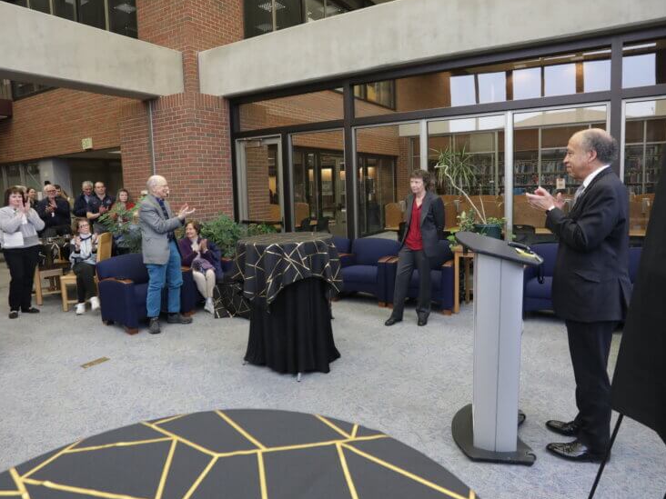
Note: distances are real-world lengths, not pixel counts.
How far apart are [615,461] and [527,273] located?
3038 mm

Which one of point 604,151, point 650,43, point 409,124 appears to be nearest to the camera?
point 604,151

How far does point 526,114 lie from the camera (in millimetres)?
5419

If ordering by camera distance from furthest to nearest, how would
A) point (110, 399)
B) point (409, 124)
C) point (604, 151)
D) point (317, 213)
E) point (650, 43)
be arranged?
point (317, 213) → point (409, 124) → point (650, 43) → point (110, 399) → point (604, 151)

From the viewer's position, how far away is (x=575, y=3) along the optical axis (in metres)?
4.72

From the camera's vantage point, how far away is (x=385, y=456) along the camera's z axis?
1.19 m

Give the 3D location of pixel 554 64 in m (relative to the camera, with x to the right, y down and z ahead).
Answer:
(2.70, -2.27, 5.34)

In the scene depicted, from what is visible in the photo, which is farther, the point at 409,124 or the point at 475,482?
the point at 409,124

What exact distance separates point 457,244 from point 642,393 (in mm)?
4187

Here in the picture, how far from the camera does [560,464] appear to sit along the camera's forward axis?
102 inches

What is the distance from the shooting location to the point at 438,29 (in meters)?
5.50

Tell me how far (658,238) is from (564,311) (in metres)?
1.23

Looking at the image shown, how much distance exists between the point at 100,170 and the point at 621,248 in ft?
43.0

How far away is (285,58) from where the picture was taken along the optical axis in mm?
6646

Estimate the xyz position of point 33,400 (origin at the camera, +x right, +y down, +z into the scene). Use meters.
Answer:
(-2.35, 1.18, 3.57)

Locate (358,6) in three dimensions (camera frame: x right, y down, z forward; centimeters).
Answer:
(69, -652, 1170)

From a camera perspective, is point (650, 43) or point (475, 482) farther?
point (650, 43)

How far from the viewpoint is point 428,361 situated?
408cm

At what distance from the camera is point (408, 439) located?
9.37 feet

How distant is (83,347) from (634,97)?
256 inches

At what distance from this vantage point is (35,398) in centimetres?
360

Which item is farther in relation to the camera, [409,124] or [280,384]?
[409,124]

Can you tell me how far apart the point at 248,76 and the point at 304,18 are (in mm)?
3775
